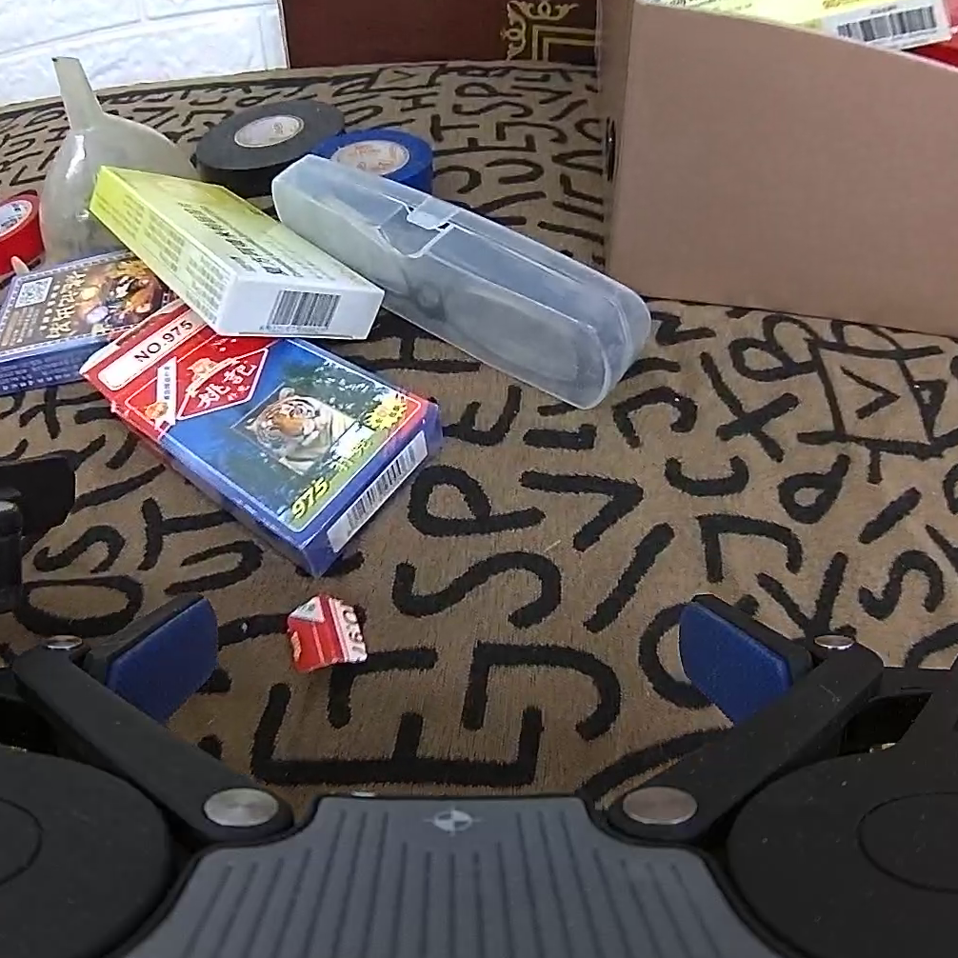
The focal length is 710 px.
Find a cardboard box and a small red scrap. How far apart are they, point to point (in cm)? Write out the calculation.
Cardboard box: pixel (862, 213), depth ≈ 22.0 cm
Small red scrap: pixel (326, 634), depth ≈ 17.6 cm
Offset in the image plane ≈ 22.4 cm
Depth offset = 22.0 - 17.6 = 4.4 cm
Total distance = sqrt(offset in the image plane^2 + depth offset^2) = sqrt(22.4^2 + 4.4^2) = 22.8 cm
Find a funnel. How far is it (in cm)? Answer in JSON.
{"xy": [90, 137], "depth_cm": 27.7}
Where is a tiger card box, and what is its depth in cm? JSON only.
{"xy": [281, 423], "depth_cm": 21.1}
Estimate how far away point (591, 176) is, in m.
0.329
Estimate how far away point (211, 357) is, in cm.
23.2
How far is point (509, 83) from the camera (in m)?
0.406
